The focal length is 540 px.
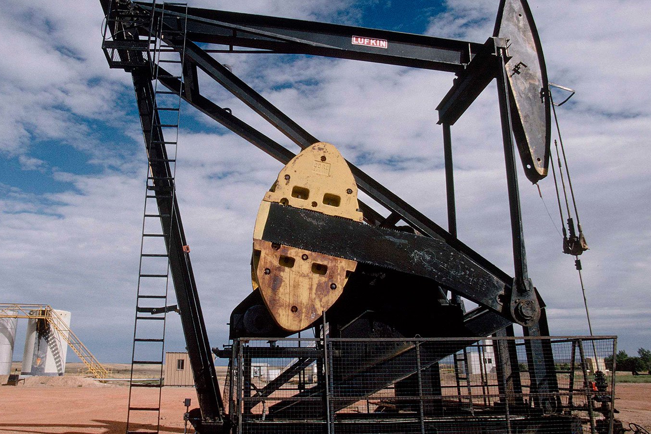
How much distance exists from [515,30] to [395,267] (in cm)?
405

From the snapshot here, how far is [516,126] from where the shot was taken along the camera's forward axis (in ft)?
24.6

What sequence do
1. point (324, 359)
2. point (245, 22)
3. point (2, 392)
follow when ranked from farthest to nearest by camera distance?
point (2, 392) → point (245, 22) → point (324, 359)

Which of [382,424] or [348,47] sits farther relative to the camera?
[348,47]

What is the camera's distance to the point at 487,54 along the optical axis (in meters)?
7.55

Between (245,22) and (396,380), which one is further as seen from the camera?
(245,22)

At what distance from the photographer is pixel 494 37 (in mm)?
7524

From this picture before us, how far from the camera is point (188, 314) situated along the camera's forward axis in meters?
6.93

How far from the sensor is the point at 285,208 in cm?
620

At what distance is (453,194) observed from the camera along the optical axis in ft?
29.1

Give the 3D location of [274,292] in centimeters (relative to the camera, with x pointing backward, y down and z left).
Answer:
(-604, 84, 58)

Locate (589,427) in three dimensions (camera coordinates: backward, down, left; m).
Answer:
(-7.27, 2.66, -3.35)

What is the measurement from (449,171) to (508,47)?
2.21 meters

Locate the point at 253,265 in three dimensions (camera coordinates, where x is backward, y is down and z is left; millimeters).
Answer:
(-6073, 538, 828)

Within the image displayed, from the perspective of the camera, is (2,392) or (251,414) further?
(2,392)

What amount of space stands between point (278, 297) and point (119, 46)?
402 cm

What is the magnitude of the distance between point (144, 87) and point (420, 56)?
4.03 m

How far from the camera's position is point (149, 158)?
7102mm

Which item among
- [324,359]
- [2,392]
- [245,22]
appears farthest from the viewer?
[2,392]

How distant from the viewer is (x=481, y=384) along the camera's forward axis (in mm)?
6981

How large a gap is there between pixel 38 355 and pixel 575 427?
32216 mm

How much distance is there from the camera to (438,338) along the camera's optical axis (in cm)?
606

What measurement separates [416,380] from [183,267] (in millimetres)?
3375
